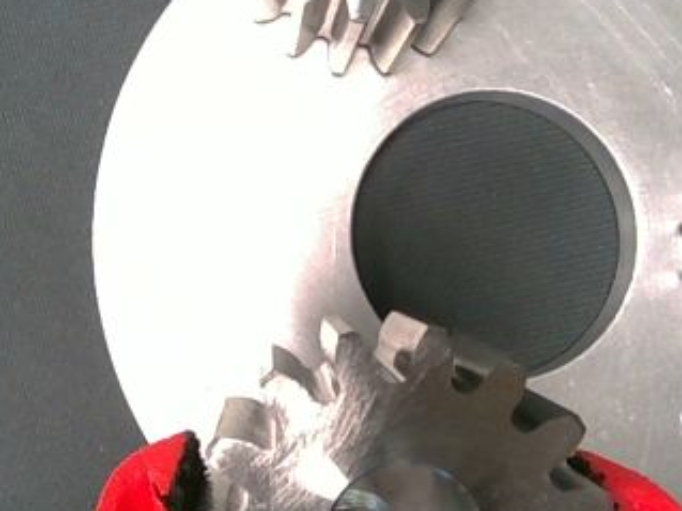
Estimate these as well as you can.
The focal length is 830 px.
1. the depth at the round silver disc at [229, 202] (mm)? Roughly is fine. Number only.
135
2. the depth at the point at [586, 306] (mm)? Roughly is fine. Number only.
147
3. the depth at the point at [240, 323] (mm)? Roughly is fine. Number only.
133
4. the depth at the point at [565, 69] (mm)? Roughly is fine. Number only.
145
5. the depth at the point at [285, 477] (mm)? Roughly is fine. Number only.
80
